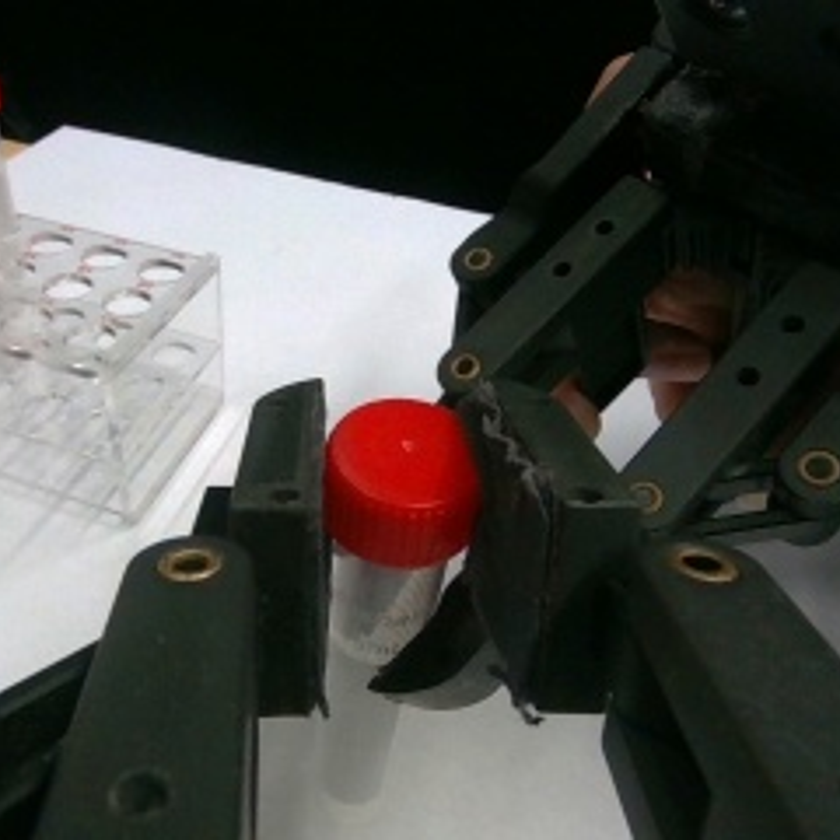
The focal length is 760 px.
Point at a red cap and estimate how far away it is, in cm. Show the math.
Pixel: (397, 470)
Endpoints: (402, 400), (402, 565)
Span in pixels = 565 - 400 = 165 px
Real span: about 1.9 cm
Distance from the camera = focal length * real span / span in pixels = 760 * 1.9 / 165 = 8.8 cm
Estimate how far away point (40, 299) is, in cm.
26.5
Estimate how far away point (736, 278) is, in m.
0.14
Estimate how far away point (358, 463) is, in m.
0.09
